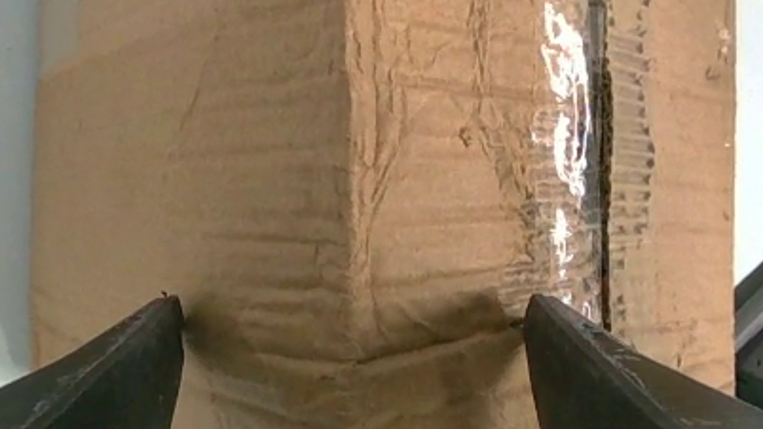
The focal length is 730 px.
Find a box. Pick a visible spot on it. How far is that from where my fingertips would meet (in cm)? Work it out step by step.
Where the fingertips would meet: at (342, 307), depth ≈ 14.9 cm
Box: at (372, 126), depth ≈ 12.0 cm
Forward = object depth - fingertip depth = 12.0 - 14.9 = -2.9 cm
Right of the fingertips ≈ 0.5 cm
Down from the fingertips ≈ -3.3 cm
Distance = sqrt(forward^2 + right^2 + down^2) = sqrt((-2.9)^2 + 0.5^2 + (-3.3)^2) = 4.4 cm
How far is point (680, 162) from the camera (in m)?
0.190
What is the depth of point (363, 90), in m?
0.119
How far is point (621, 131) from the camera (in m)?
0.171
